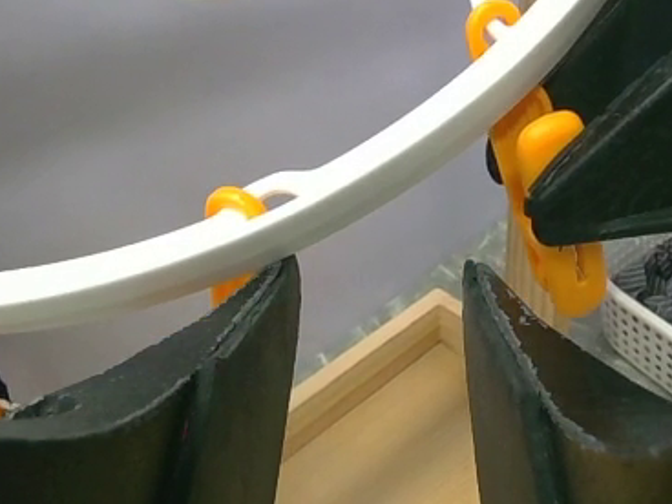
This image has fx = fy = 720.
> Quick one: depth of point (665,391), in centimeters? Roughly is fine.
56
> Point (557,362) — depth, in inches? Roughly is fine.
4
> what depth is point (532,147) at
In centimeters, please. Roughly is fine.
14
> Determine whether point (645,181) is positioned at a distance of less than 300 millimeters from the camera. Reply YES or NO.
YES
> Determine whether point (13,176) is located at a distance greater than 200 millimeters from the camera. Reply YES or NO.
YES
